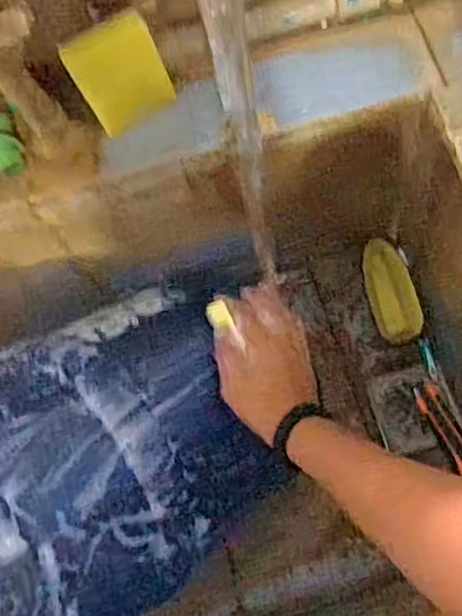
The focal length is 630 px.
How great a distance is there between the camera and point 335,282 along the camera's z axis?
0.80 m

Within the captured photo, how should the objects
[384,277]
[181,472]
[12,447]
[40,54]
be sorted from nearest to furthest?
[12,447] → [181,472] → [40,54] → [384,277]

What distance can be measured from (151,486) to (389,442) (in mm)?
369

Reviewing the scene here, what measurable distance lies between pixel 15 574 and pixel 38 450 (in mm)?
79

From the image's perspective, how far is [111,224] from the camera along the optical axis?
0.66m

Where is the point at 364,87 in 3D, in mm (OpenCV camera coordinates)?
(131, -214, 603)

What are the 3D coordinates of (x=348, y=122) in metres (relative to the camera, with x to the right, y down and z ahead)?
(0.115, -0.179, 0.602)

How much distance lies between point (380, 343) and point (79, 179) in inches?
15.72

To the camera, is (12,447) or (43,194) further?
(43,194)

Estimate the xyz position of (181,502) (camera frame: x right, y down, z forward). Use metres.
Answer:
(-0.035, 0.150, 0.499)

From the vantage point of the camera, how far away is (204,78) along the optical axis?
59.8 centimetres

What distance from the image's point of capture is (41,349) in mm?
534

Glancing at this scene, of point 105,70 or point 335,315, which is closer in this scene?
point 105,70

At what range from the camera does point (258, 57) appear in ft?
1.96

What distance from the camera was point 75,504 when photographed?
1.452ft

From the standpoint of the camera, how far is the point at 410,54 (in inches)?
23.70

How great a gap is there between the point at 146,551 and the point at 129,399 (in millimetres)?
114

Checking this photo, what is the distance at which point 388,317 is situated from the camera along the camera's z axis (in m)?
0.75

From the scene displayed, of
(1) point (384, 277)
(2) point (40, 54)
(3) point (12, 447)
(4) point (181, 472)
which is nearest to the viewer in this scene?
(3) point (12, 447)

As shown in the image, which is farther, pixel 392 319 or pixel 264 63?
pixel 392 319

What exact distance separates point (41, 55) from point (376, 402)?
0.51 m

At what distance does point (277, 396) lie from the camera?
0.51 meters

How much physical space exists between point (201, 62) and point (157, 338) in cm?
25.7
